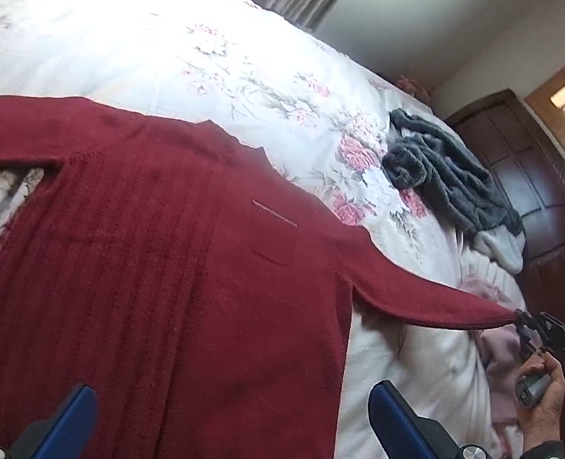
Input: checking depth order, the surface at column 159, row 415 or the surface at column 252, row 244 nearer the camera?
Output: surface at column 159, row 415
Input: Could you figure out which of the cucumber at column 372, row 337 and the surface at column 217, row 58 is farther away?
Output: Can't see any cucumber.
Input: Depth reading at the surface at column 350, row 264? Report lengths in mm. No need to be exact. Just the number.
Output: 574
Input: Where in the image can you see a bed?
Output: column 122, row 33
